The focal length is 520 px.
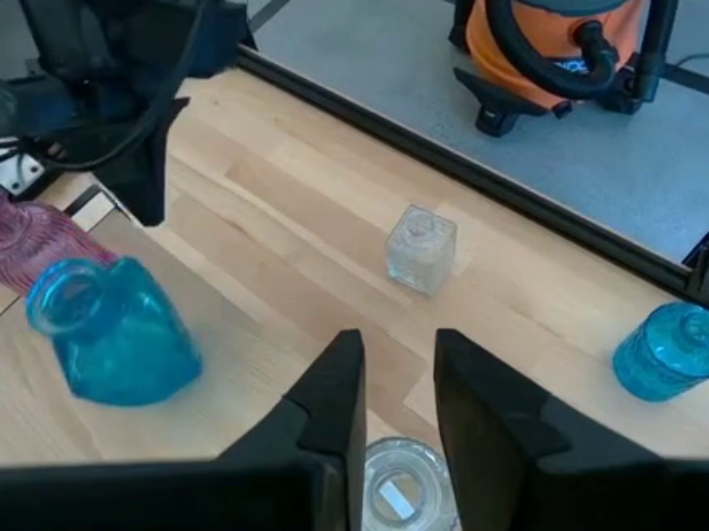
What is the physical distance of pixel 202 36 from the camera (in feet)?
0.873

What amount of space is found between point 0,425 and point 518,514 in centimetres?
43.1

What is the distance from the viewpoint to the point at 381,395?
1.650 ft

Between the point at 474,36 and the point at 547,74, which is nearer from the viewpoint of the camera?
the point at 547,74

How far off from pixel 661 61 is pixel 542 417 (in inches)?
63.71

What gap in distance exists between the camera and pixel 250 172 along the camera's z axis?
648 mm

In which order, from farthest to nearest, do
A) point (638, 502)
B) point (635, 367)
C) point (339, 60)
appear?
point (339, 60) → point (635, 367) → point (638, 502)

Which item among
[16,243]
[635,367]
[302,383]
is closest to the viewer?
[302,383]

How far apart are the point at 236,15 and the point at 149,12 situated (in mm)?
44

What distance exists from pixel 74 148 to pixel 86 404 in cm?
19.2

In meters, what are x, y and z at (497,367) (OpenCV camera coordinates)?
(0.023, 0.017, 0.085)

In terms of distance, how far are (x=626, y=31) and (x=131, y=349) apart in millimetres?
1576

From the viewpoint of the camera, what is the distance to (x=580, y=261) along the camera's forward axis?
541 millimetres

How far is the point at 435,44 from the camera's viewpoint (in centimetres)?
198.1

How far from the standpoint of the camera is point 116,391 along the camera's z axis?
0.303 meters

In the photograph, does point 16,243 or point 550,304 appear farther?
point 550,304

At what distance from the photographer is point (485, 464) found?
75 millimetres

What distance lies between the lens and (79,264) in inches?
11.34

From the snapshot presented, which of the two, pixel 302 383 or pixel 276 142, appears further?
pixel 276 142

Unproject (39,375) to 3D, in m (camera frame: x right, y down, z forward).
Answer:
(-0.242, 0.085, 0.394)

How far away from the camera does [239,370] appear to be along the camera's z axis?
379mm

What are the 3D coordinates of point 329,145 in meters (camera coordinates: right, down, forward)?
(-0.031, -0.149, 0.653)

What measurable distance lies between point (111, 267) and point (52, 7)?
5.35 inches
